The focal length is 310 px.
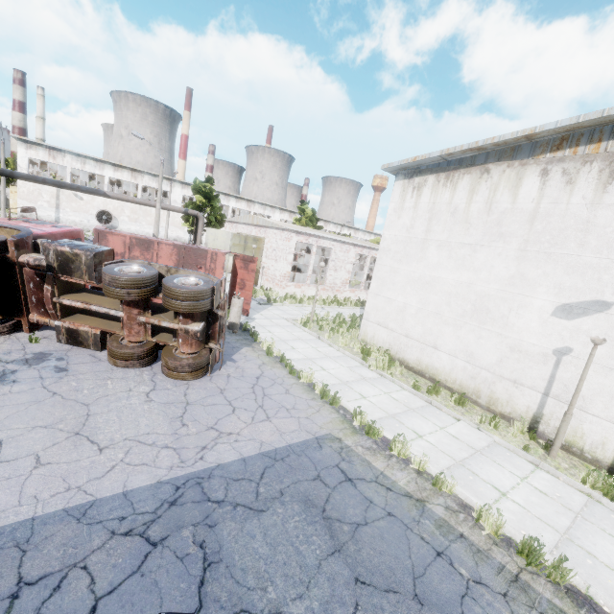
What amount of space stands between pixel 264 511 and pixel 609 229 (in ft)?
34.4

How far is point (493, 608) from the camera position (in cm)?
409

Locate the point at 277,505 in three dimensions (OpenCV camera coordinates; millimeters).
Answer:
(-468, 3169, 4910)

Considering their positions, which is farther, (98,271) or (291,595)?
(98,271)

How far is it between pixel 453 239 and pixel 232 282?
10.3 metres

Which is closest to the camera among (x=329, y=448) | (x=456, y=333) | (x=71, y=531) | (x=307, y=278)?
(x=71, y=531)

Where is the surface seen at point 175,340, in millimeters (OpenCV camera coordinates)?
(-3746, 940, 8719)

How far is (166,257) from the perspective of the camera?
13516mm

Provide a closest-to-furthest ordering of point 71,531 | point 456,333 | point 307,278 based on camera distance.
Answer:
1. point 71,531
2. point 456,333
3. point 307,278

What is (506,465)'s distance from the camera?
7.34 m

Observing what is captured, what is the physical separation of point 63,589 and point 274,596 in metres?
2.37

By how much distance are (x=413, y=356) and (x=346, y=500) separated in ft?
26.3

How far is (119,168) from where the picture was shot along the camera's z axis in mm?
42719

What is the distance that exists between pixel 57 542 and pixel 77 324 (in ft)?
21.7

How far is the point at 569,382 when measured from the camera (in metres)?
8.52

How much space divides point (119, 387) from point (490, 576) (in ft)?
26.6

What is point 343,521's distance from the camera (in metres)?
4.96

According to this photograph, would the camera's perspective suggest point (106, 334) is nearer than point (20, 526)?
No

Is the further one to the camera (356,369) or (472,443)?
(356,369)

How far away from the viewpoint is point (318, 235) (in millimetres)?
23500

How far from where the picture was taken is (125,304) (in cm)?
823

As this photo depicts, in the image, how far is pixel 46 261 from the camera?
821 cm

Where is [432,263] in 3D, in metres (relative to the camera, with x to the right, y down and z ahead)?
(4.86, -1.70, 11.92)
